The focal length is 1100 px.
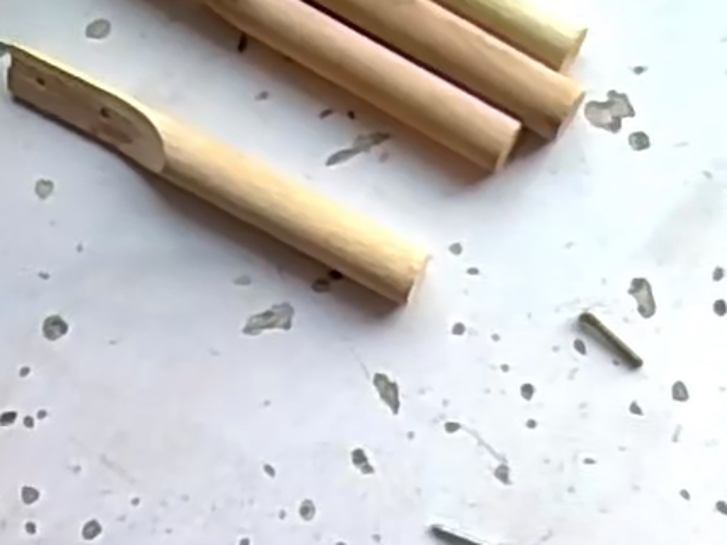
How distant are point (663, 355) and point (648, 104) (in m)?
0.090

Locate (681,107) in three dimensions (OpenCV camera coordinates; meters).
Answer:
(0.114, -0.059, 0.390)

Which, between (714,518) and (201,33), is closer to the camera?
(714,518)

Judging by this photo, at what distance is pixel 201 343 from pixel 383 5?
138 millimetres

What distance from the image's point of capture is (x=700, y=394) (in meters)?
0.379

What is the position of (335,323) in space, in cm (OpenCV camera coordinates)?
(-1.0, 1.8, 40.0)

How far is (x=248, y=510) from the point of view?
39.7cm

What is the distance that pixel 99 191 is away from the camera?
41.8cm

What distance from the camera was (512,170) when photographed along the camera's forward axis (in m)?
0.398

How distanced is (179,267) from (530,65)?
14.6cm

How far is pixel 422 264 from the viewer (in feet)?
1.257

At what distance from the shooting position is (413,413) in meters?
0.392

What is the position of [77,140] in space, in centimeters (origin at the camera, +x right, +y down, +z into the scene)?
(-10.8, -5.0, 41.9)

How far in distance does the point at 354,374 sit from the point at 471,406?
43mm

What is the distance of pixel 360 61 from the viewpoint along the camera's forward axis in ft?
1.280

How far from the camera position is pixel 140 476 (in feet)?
1.324

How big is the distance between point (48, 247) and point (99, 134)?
46 mm

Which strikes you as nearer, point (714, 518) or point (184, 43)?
point (714, 518)

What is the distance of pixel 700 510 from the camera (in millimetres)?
374

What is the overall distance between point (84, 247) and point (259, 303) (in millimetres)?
71
